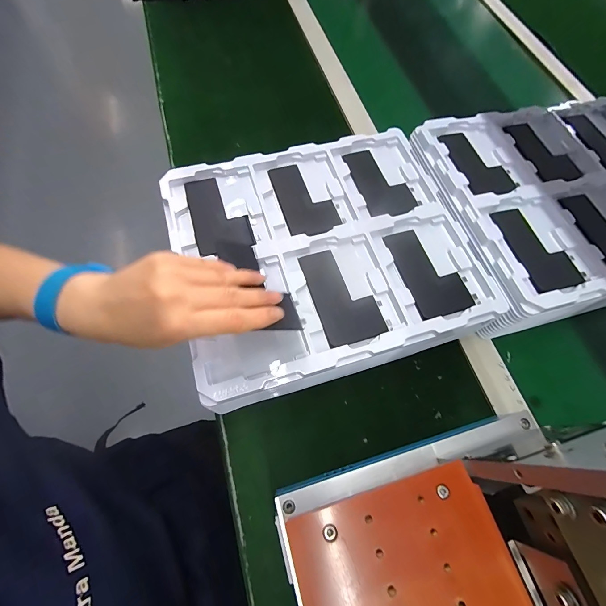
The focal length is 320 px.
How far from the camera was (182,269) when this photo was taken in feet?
0.76

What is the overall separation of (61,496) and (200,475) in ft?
0.66

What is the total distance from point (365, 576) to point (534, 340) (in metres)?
0.35

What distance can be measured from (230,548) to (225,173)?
42.4cm

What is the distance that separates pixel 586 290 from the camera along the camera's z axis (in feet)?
1.09

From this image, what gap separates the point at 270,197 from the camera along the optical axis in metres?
0.39

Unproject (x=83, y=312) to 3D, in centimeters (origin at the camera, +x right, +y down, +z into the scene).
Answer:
(-16.5, 0.7, 24.0)

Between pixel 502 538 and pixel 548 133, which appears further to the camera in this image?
pixel 548 133

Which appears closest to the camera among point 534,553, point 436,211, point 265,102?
point 534,553

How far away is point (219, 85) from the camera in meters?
0.58

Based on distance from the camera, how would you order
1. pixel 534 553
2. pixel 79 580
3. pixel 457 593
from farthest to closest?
pixel 534 553, pixel 457 593, pixel 79 580

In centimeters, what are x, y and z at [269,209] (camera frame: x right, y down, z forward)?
(-3.9, -11.1, 37.8)

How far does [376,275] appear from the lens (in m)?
0.34

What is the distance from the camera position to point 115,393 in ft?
1.46

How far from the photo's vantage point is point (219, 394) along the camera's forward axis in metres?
0.28

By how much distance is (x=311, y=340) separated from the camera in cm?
31.0

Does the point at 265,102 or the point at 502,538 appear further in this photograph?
the point at 265,102

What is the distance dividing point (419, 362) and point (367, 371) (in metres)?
0.07

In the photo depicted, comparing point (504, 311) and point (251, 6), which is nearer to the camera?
point (504, 311)

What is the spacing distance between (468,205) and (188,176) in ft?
1.09

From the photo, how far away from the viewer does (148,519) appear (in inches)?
11.58

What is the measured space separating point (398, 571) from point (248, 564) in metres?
0.16

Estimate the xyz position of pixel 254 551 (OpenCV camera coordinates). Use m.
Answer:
(-0.046, 0.233, 0.298)
